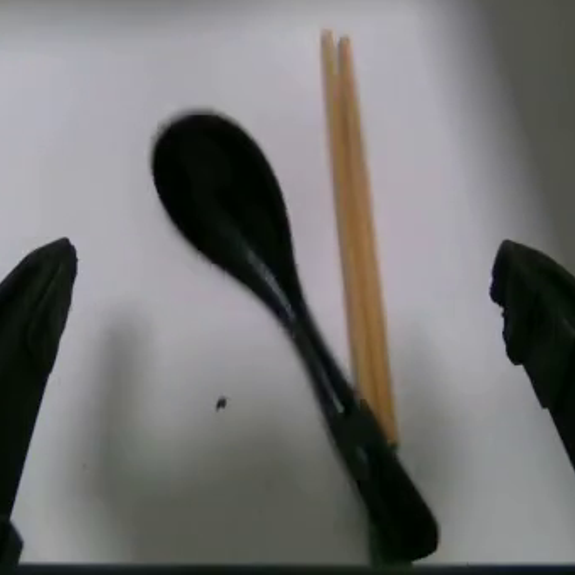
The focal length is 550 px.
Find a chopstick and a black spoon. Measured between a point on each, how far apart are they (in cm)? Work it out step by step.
Chopstick: at (371, 362), depth ≈ 20.4 cm
Black spoon: at (220, 193), depth ≈ 20.3 cm
Difference in the image plane ≈ 8.4 cm
Depth difference = 20.4 − 20.3 = 0.1 cm
Distance = √(difference in the image plane² + depth difference²) = √(8.4² + 0.1²) = 8.4 cm
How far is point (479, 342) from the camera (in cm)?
21.4
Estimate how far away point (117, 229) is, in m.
0.200
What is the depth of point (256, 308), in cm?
20.3
